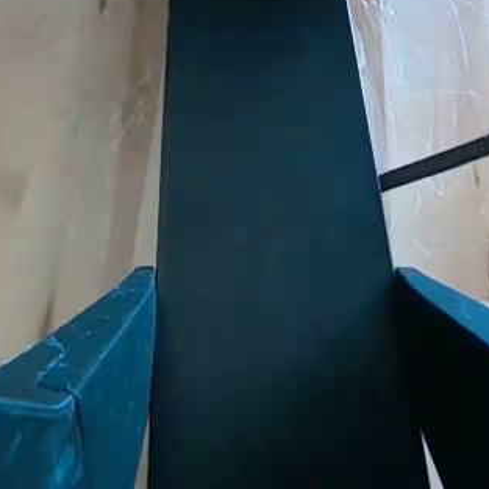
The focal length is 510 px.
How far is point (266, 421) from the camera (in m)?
0.087
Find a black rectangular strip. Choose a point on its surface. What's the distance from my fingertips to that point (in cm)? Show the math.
Where the fingertips would meet: at (284, 294), depth ≈ 10.9 cm
Black rectangular strip: at (281, 396), depth ≈ 8.9 cm
Forward = object depth − fingertip depth = 8.9 − 10.9 = -2.0 cm
Right of the fingertips ≈ -0.2 cm
Down from the fingertips ≈ 1.4 cm
Total distance = √(forward² + right² + down²) = √((-2.0)² + (-0.2)² + 1.4²) = 2.4 cm
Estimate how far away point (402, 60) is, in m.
0.199
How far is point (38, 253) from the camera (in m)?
0.173
